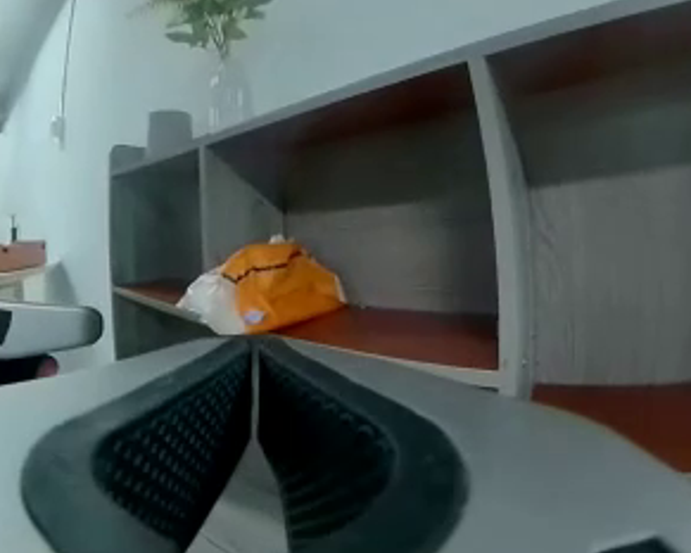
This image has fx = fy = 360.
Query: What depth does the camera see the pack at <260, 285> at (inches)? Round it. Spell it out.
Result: fourteen inches
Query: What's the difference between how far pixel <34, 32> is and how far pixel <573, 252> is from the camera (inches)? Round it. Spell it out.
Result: fifty-six inches
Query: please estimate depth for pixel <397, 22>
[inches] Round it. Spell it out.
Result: fourteen inches
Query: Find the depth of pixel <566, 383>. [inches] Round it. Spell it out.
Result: thirteen inches
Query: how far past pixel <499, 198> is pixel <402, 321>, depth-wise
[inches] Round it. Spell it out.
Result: six inches
